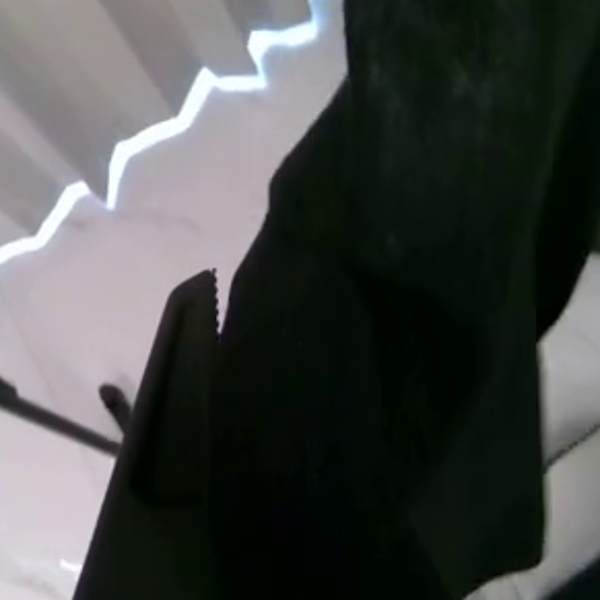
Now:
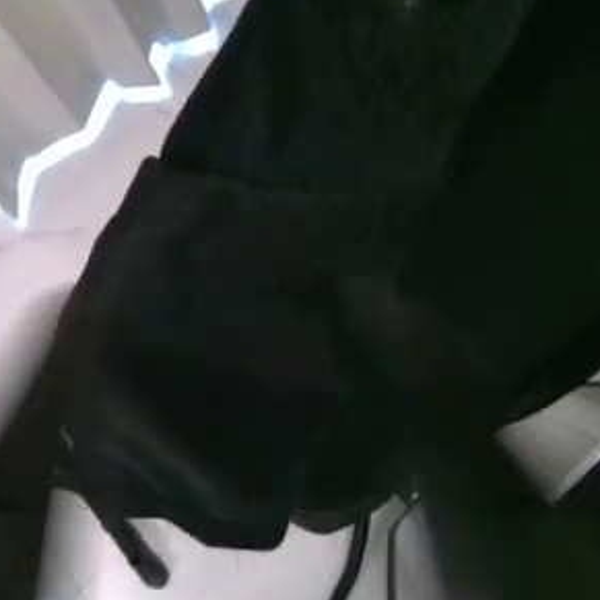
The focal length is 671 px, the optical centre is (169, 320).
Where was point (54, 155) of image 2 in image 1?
[146, 140]
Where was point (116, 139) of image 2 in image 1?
[208, 126]
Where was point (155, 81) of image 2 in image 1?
[252, 70]
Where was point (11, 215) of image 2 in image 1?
[99, 196]
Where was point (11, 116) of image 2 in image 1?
[105, 101]
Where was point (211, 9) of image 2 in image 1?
out of view
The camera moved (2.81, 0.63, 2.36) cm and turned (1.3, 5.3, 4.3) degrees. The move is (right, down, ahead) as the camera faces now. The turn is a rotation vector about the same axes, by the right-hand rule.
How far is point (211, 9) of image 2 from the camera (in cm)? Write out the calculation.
Same point in image 1: out of view, so can't triangulate
Estimated depth ≈ 141.3 cm
